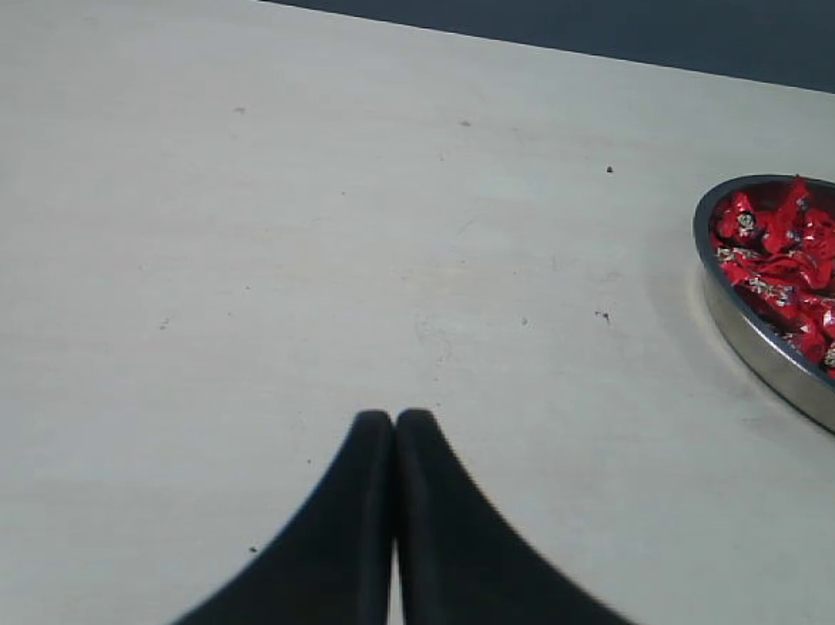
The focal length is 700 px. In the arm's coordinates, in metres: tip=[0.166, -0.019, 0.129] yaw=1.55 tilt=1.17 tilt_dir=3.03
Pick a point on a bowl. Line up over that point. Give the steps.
Bowl: pixel (758, 345)
Going straight down, the gripper lands: below the picture
Error right in the picture ≈ 0.228 m
Error up in the picture ≈ 0.180 m
Picture right, in the arm's axes = (cos(yaw), sin(yaw)) = (cos(1.55), sin(1.55)) = (0.021, 1.000)
Picture up, in the arm's axes = (-sin(yaw), cos(yaw)) = (-1.000, 0.021)
Move = error right × picture right + error up × picture up = 0.228 × (0.021, 1.000) + 0.180 × (-1.000, 0.021) = (-0.175, 0.232) m
Goal = tip + move = (0.166, -0.019) + (-0.175, 0.232) = (-0.009, 0.213) m
Distance to move = √((-0.175)² + 0.232²) = 0.291 m
Lined up to begin with (within 0.02 m)? 0.291 ≥ 0.02, so no
